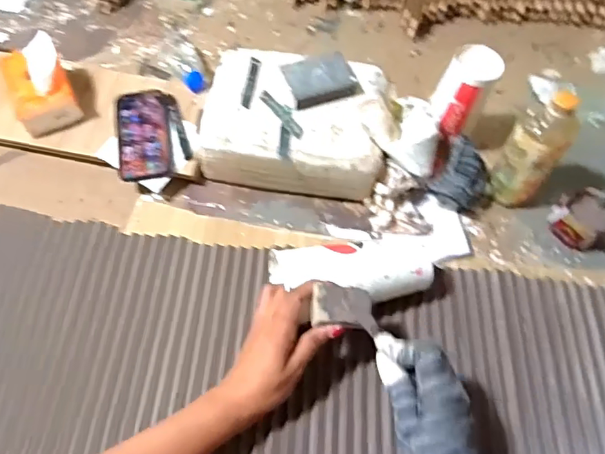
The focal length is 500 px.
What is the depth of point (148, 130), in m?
0.778
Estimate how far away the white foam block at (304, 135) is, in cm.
75.6
